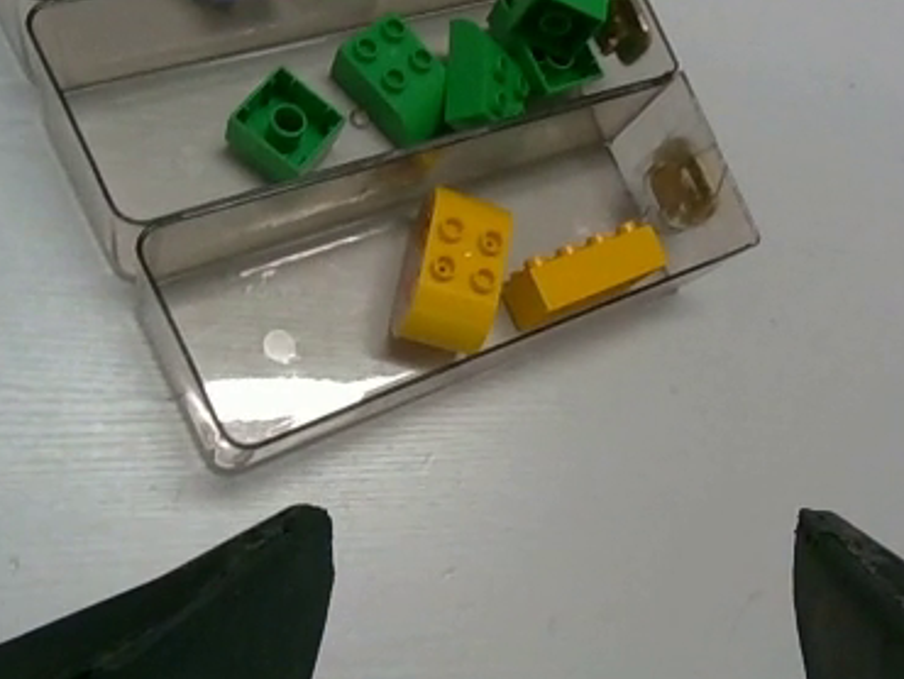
Query: To pass between the green lego at (282,130) and the green brick at (489,94) without going around either, which side of the green lego at (282,130) should the fingers skim past, left or right? Answer in JSON.
Result: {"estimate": "right"}
Query: If the green lego at (282,130) is pushed straight away from the green brick at (489,94), which way does the green lego at (282,130) slide in the image, right or left? Answer in JSON.
Result: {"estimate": "left"}
